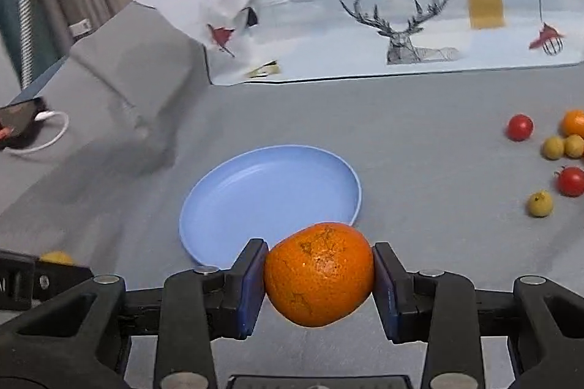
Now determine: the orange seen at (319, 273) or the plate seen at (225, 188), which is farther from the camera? The more distant is the plate.
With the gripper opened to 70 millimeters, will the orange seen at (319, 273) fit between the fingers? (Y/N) Y.
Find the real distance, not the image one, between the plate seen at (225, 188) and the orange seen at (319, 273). Best guess: 432 millimeters.
